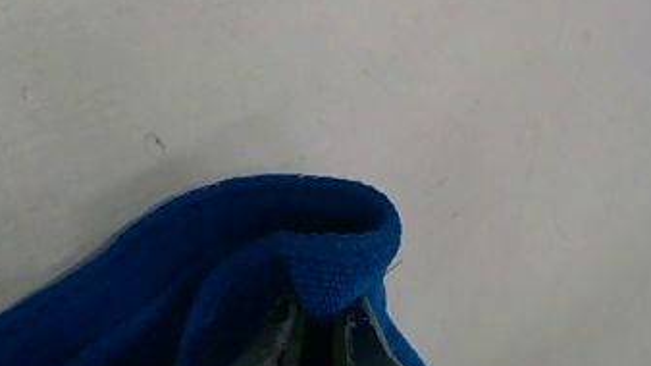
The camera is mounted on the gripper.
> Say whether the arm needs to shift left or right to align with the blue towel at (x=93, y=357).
left
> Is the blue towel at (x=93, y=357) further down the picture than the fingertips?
yes
